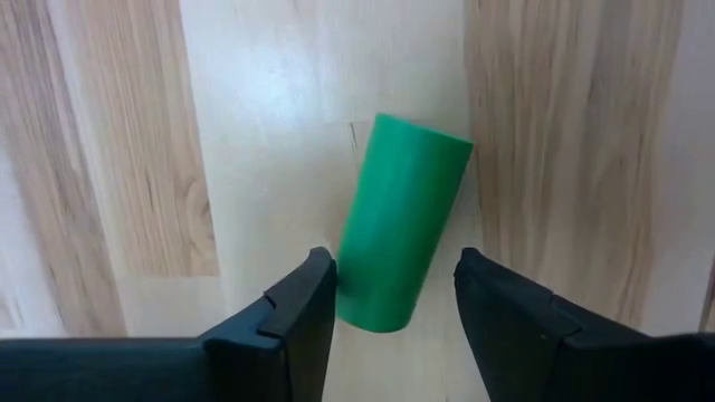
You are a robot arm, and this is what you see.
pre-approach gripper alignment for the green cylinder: 0.1cm right / 1.7cm up
